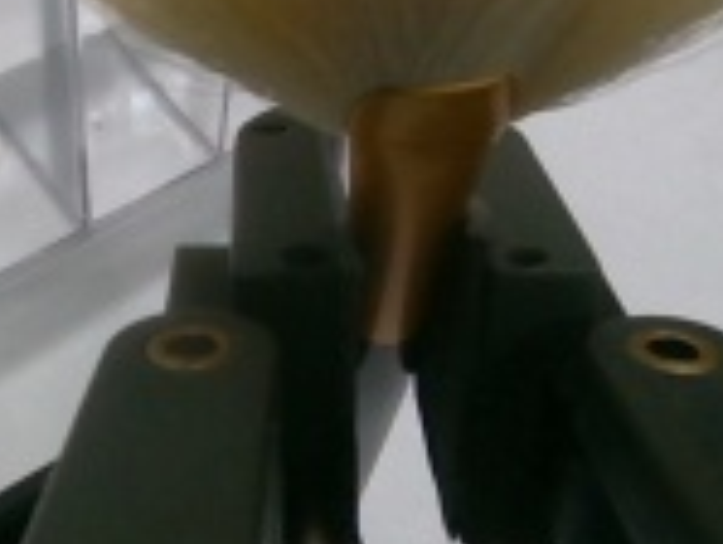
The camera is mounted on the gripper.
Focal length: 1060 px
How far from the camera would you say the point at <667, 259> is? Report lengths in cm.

Roughly 29.5 cm.

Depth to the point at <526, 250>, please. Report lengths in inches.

Looks like 3.7 in.

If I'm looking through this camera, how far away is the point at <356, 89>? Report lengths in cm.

Somewhere near 8.8 cm.

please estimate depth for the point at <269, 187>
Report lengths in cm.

10.3 cm.

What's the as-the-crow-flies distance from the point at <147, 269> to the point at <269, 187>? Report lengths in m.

Around 0.167 m.

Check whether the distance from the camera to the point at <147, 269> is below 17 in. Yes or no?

Yes

